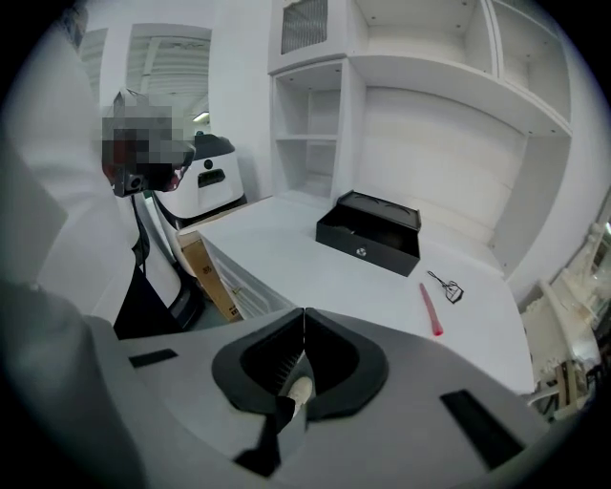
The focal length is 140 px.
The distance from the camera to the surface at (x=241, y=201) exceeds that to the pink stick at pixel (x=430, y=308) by 69.7 cm.
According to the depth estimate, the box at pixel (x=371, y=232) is 39.7 cm from the camera.
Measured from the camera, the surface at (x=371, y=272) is 29.0 cm away.
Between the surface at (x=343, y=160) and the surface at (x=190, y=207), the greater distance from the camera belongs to the surface at (x=190, y=207).
